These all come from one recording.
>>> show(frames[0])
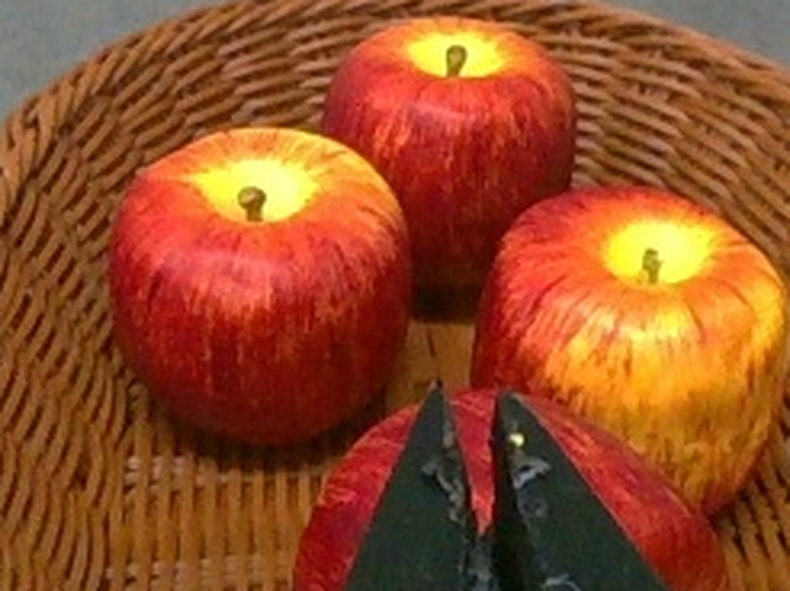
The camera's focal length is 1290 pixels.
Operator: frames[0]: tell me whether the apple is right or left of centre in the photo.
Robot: left
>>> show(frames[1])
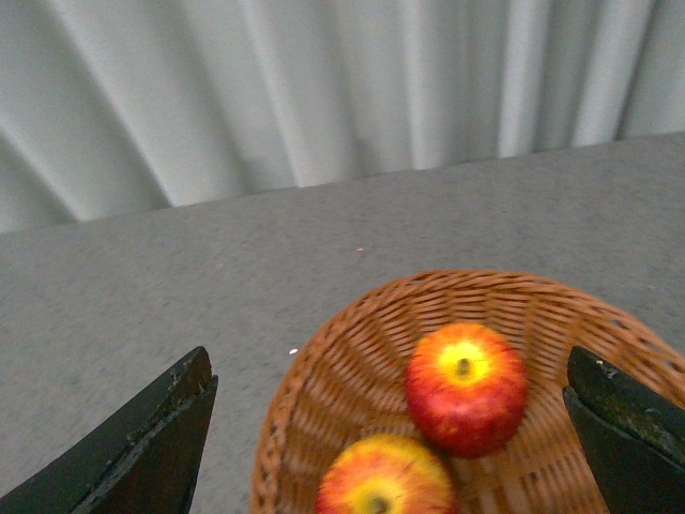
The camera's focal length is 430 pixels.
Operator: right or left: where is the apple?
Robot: right
